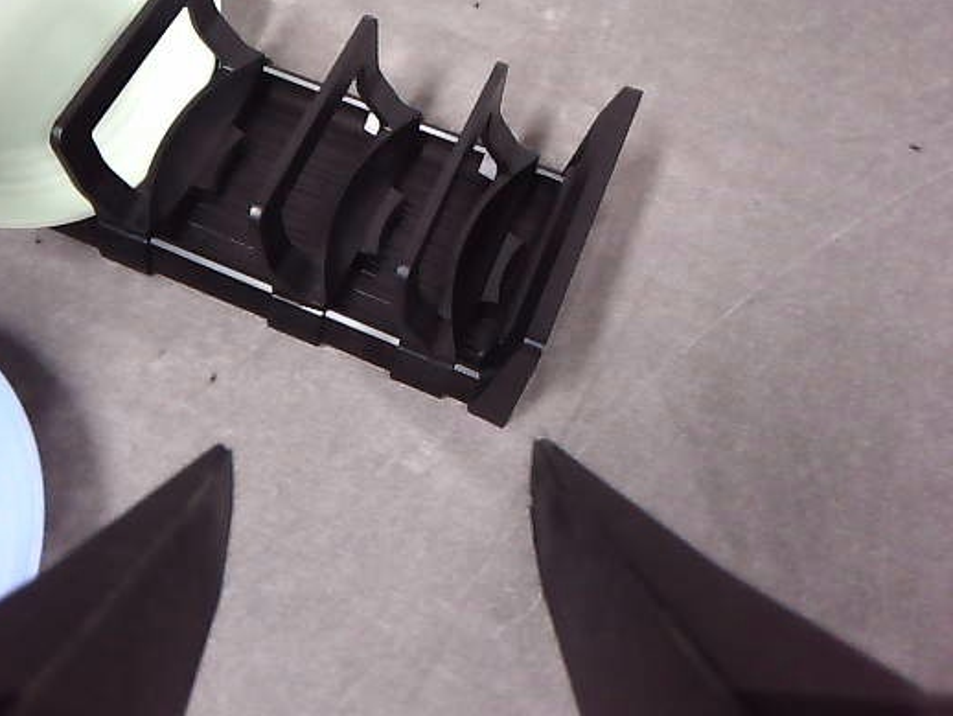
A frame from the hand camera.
For this frame, decide whether the end effector is aligned with the rack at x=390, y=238 to within 3.4 cm. (yes/no)
Answer:
no
